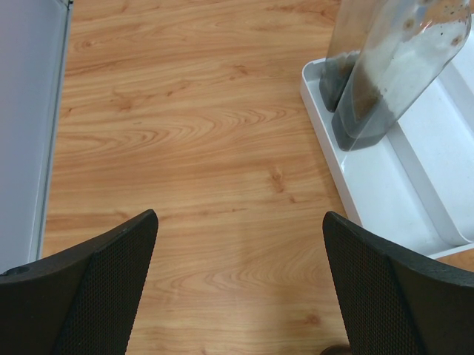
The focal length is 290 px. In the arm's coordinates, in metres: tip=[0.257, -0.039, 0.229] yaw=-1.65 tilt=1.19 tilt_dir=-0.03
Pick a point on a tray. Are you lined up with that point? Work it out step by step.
Tray: pixel (405, 188)
Going straight down, the gripper lands at: (261, 253)
Offset right in the image ≈ 0.181 m
Offset up in the image ≈ 0.077 m
Image right, in the arm's axes = (cos(yaw), sin(yaw)) = (cos(-1.65), sin(-1.65)) = (-0.079, -0.997)
Image up, in the arm's axes = (-sin(yaw), cos(yaw)) = (0.997, -0.079)
Move = offset right · image right + offset up · image up = 0.181 · (-0.079, -0.997) + 0.077 · (0.997, -0.079) = (0.062, -0.187) m
Goal = tip + move = (0.257, -0.039) + (0.062, -0.187) = (0.319, -0.226) m
Distance to move = √(0.062² + (-0.187)²) = 0.197 m
Lined up (within 0.02 m)? 0.197 ≥ 0.02, so no
